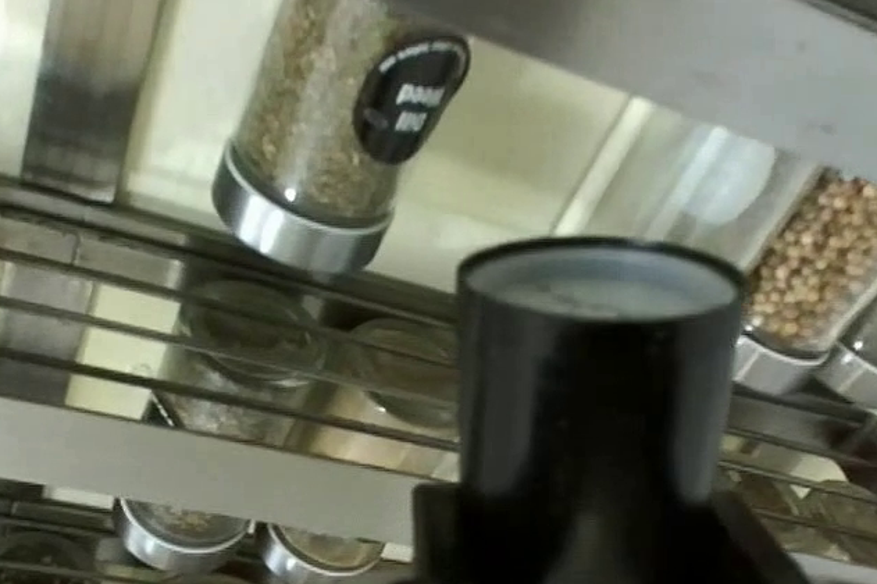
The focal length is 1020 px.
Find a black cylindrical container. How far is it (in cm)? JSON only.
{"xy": [599, 319], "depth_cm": 12.2}
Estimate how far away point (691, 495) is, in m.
0.138
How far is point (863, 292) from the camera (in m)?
0.268
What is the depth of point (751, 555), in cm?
13.8
